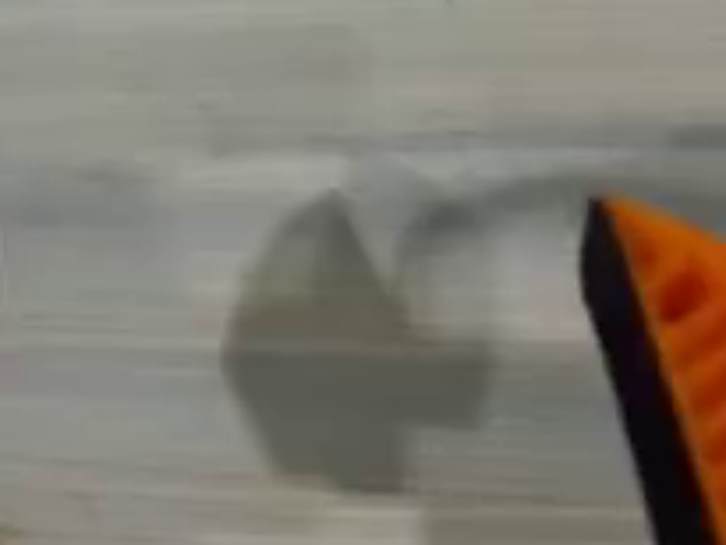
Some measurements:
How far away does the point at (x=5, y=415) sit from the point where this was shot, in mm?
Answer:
Approximately 378 mm
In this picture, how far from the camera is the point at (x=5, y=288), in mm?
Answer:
Approximately 376 mm
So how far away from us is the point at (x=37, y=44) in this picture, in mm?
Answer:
Approximately 370 mm
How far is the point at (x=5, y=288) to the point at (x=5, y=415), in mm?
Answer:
Approximately 37 mm
